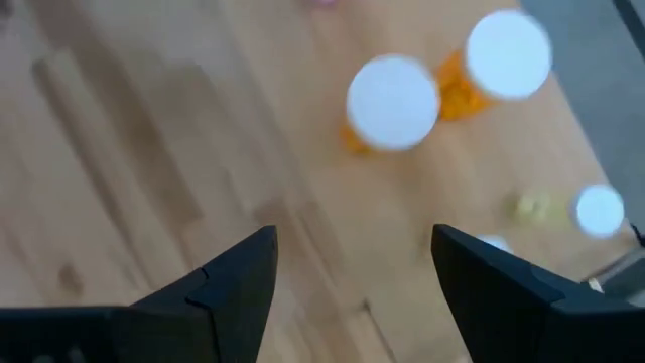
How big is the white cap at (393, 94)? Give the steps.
Actual size: about 4.6 cm
Endpoints: (393, 54), (393, 149)
Size in the image = 149 - 54 = 95 px
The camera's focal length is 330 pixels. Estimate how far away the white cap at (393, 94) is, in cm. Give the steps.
Depth = focal length * actual size / size in the image = 330 * 4.6 / 95 = 16.0 cm
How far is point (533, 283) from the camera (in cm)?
6.5
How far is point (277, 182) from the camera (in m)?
0.359
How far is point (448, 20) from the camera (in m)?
0.227
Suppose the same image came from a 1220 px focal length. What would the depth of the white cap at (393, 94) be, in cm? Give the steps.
Depth = focal length * actual size / size in the image = 1220 * 4.6 / 95 = 59.1 cm
